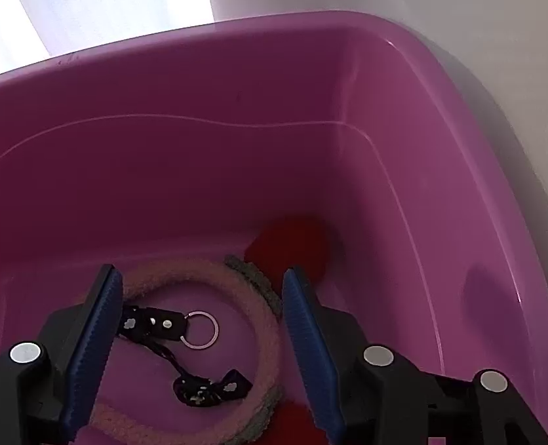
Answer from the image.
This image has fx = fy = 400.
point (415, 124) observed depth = 16.9 cm
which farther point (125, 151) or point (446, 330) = point (125, 151)
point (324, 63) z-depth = 19.3 cm
